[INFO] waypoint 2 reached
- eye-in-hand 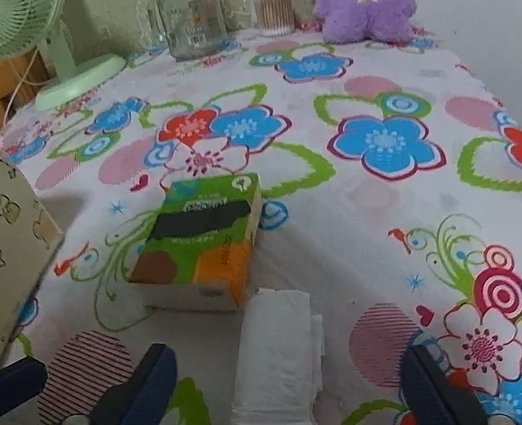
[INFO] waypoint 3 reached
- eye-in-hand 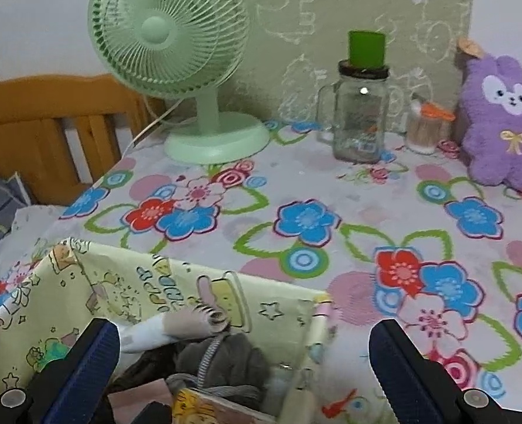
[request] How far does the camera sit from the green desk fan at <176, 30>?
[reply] 375 millimeters
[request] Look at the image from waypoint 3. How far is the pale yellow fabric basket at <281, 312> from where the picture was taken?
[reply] 204 millimeters
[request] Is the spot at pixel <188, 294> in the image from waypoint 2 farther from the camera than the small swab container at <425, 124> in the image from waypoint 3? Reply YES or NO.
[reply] NO
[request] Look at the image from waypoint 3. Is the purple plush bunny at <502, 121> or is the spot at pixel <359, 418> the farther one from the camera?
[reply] The purple plush bunny at <502, 121>
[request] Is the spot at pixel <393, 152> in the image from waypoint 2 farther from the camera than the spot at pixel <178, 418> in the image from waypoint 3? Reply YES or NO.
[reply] YES
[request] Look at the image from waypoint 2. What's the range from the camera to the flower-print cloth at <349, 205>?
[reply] 197 millimeters
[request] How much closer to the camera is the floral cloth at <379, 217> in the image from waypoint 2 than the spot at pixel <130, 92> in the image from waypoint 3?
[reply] 451 millimeters
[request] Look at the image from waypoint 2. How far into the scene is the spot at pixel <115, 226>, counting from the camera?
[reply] 224 millimeters
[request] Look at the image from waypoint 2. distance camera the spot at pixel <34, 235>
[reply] 197 millimeters
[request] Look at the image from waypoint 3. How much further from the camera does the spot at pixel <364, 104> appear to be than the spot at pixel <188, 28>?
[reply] 80 millimeters
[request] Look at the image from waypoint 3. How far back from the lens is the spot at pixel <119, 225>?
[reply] 414 millimeters
